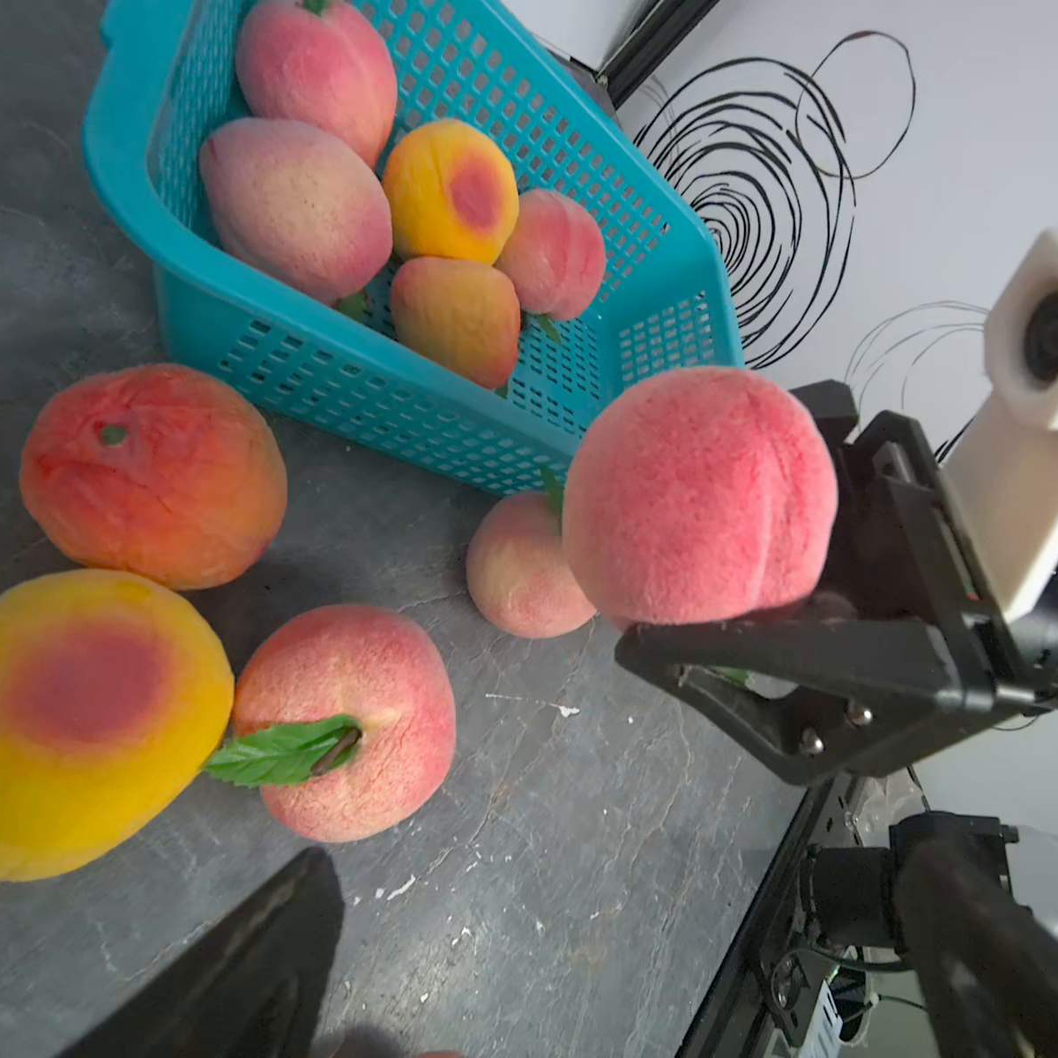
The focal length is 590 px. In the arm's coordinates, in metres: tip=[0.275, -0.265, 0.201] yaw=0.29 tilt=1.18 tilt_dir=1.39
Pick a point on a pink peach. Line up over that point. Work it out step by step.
Pink peach: at (704, 475)
Going straight down, the gripper lands at: (214, 878)
Gap right in the image ≈ 0.017 m
Gap up in the image ≈ 0.074 m
Image right, in the arm's axes = (cos(yaw), sin(yaw)) = (cos(0.29), sin(0.29)) = (0.958, 0.286)
Image up, in the arm's axes = (-sin(yaw), cos(yaw)) = (-0.286, 0.958)
Move = gap right · image right + gap up · image up = 0.017 · (0.958, 0.286) + 0.074 · (-0.286, 0.958) = (-0.005, 0.076) m
New position = tip + move = (0.275, -0.265) + (-0.005, 0.076) = (0.270, -0.189) m
Distance to move = √((-0.005)² + 0.076²) = 0.076 m
Lined up before moving (within 0.02 m)? 0.076 ≥ 0.02, so no
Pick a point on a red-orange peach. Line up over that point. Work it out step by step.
Red-orange peach: at (151, 468)
Going straight down, the gripper lands at: (214, 878)
Gap right in the image ≈ -0.066 m
Gap up in the image ≈ 0.101 m
Image right, in the arm's axes = (cos(yaw), sin(yaw)) = (cos(0.29), sin(0.29)) = (0.958, 0.286)
Image up, in the arm's axes = (-sin(yaw), cos(yaw)) = (-0.286, 0.958)
Move = gap right · image right + gap up · image up = -0.066 · (0.958, 0.286) + 0.101 · (-0.286, 0.958) = (-0.092, 0.078) m
New position = tip + move = (0.275, -0.265) + (-0.092, 0.078) = (0.183, -0.187) m
Distance to move = √((-0.092)² + 0.078²) = 0.121 m
Lined up before moving (within 0.02 m)? 0.121 ≥ 0.02, so no
